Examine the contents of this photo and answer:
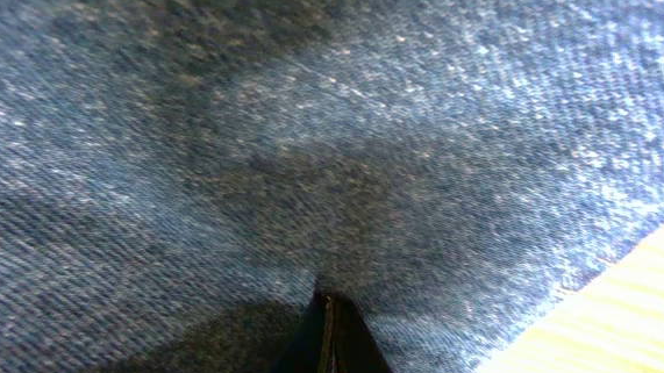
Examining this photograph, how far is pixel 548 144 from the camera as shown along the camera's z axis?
0.09m

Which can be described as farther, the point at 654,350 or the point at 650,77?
the point at 654,350

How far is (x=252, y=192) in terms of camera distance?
9.1cm

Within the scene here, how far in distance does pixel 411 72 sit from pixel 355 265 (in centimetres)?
4.9

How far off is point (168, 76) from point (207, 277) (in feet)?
0.16

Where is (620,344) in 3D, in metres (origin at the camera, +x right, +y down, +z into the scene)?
(0.115, 0.063, 0.150)

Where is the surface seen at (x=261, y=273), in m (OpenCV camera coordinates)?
(-0.018, 0.022, 0.096)

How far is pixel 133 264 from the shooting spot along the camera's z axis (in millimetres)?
92

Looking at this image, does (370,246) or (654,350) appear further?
(654,350)

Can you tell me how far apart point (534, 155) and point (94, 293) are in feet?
0.37

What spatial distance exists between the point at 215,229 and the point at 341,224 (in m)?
0.03

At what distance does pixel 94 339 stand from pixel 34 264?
2.4cm

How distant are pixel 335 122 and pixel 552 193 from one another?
0.06 m

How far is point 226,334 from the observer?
0.10m

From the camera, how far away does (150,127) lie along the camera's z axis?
86 mm

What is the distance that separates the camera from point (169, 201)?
9.0 cm

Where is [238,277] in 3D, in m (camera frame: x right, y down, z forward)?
(-0.023, 0.023, 0.096)

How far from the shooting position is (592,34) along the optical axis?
3.38 inches

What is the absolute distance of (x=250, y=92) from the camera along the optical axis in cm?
8.5

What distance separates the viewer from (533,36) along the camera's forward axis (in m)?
0.09
